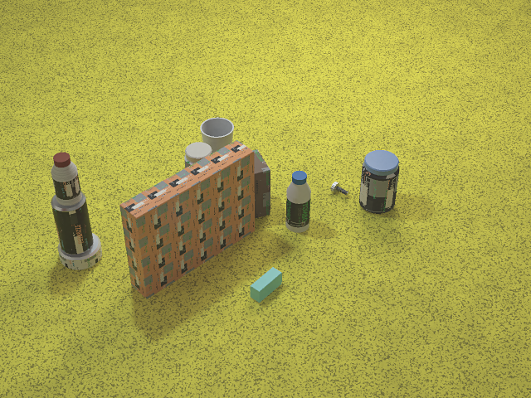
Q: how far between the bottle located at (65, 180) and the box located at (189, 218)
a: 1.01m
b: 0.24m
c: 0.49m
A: b: 0.24m
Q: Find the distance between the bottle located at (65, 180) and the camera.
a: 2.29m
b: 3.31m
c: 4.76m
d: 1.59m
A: d: 1.59m
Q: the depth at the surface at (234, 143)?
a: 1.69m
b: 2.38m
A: a: 1.69m
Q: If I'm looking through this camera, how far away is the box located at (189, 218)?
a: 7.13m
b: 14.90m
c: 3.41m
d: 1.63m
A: d: 1.63m
